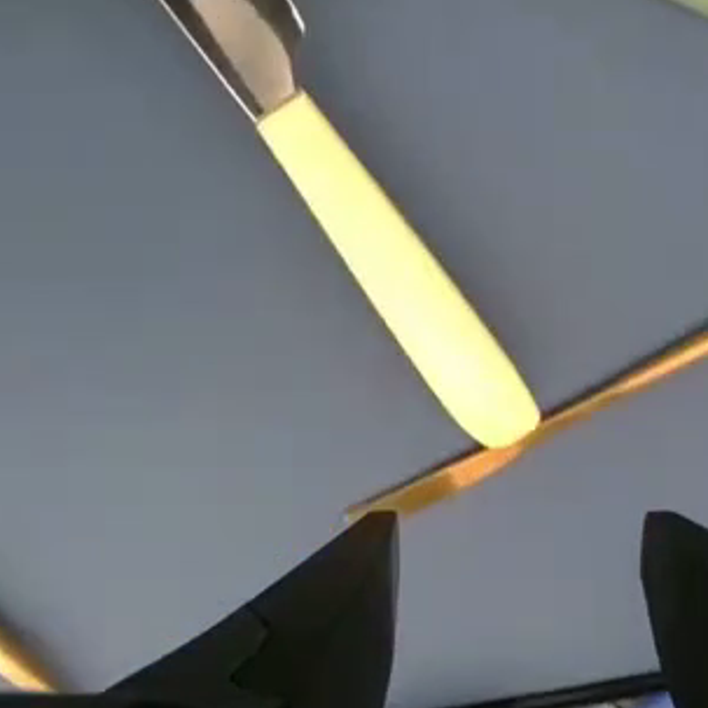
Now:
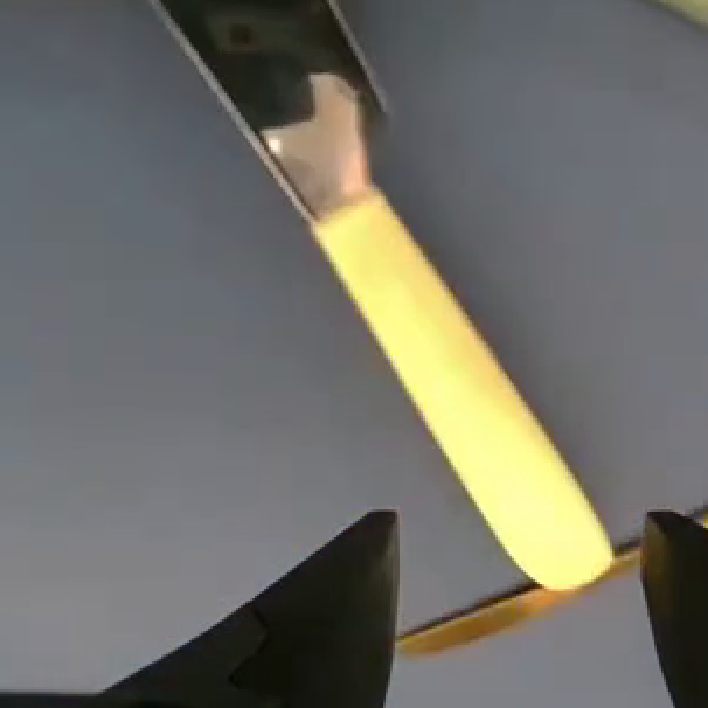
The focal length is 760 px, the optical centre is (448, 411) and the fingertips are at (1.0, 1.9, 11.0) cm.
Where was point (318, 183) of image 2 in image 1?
[257, 86]
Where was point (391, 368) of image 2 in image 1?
[333, 249]
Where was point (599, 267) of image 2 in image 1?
[498, 154]
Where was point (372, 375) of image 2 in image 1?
[317, 254]
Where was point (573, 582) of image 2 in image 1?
[513, 440]
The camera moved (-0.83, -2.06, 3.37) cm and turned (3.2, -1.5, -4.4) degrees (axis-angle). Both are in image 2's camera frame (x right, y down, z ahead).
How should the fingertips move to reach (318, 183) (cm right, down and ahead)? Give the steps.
Same point in image 1: (257, 86)
Lens distortion: small
Corrected for the turn = (257, 86) rotated by (-3.2, 1.5, 4.4) degrees = (305, 124)
Disparity in y = 124 − 183 = -59 px
Pixels from centre = 124 − 411 = -287 px
Depth = (focal length × move down − pixels from centre × move ahead) / disparity = (760 × (-2.06) − (-287) × 3.37) / (-59) = (-1565.6 − (-967.19)) / (-59) = -598.41 / (-59) = 10.1 cm
Right of the camera = (x − centre x) × depth / focal length = (318 − 448) × 10.1 / 760 = -1.7 cm
Down from the camera = (y − centre y) × depth / focal length = (183 − 411) × 10.1 / 760 = -3.0 cm
From the fingertips = (right, down, depth) − fingertips = (-1.7, -3.0, 10.1) − (1.0, 1.9, 11.0) = (-2.7, -4.9, -0.9) cm
Between the fingers? no
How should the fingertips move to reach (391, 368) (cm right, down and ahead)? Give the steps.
Same point in image 1: (333, 249)
Lens distortion: small
Corrected for the turn = (333, 249) rotated by (-3.2, 1.5, 4.4) degrees = (365, 286)
Disparity in y = 286 − 368 = -82 px
Pixels from centre = 286 − 411 = -125 px
Depth = (focal length × move down − pixels from centre × move ahead) / disparity = (760 × (-2.06) − (-125) × 3.37) / (-82) = (-1565.6 − (-421.25)) / (-82) = -1144.35 / (-82) = 14.0 cm
Right of the camera = (x − centre x) × depth / focal length = (391 − 448) × 14.0 / 760 = -1.1 cm
Down from the camera = (y − centre y) × depth / focal length = (368 − 411) × 14.0 / 760 = -0.8 cm
From the fingertips = (right, down, depth) − fingertips = (-1.1, -0.8, 14.0) − (1.0, 1.9, 11.0) = (-2.1, -2.7, 3.0) cm
Between the fingers? no
